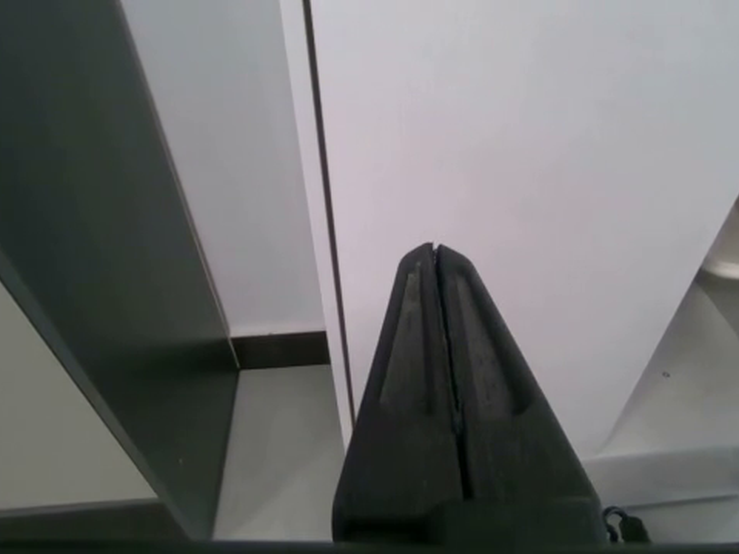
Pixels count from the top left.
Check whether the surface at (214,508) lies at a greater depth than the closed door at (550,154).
Yes

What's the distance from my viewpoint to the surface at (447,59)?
22.2 centimeters, roughly.

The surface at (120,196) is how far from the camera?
Roughly 41.8 centimeters.

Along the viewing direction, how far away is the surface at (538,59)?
The depth is 22.3 centimeters.

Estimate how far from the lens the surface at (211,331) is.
I'd estimate 63.4 centimeters.

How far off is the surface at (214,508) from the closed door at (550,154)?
approx 54.6 centimeters

